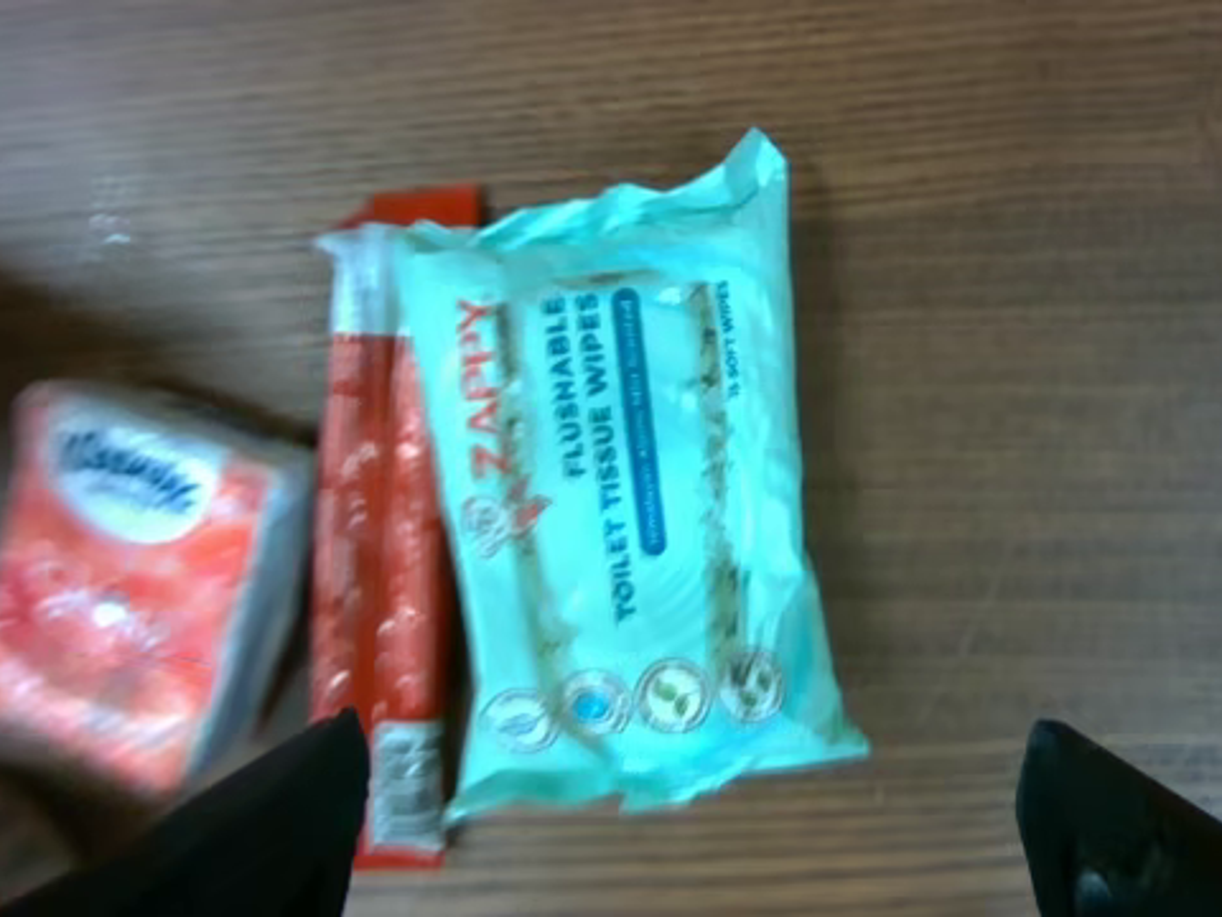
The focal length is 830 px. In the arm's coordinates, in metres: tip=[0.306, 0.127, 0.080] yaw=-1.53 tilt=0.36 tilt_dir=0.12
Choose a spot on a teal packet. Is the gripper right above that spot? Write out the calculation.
Teal packet: at (602, 306)
Where the gripper would land: (702, 620)
Gap right in the picture ≈ -0.019 m
Gap up in the picture ≈ 0.058 m
Picture right, in the arm's axes = (cos(yaw), sin(yaw)) = (cos(-1.53), sin(-1.53)) = (0.041, -0.999)
Picture up, in the arm's axes = (-sin(yaw), cos(yaw)) = (0.999, 0.041)
Move = gap right × picture right + gap up × picture up = -0.019 × (0.041, -0.999) + 0.058 × (0.999, 0.041) = (0.057, 0.021) m
Target = tip + move = (0.306, 0.127) + (0.057, 0.021) = (0.363, 0.148) m
Distance to move = √(0.057² + 0.021²) = 0.061 m
Lined up (within 0.02 m)? 0.061 ≥ 0.02, so no
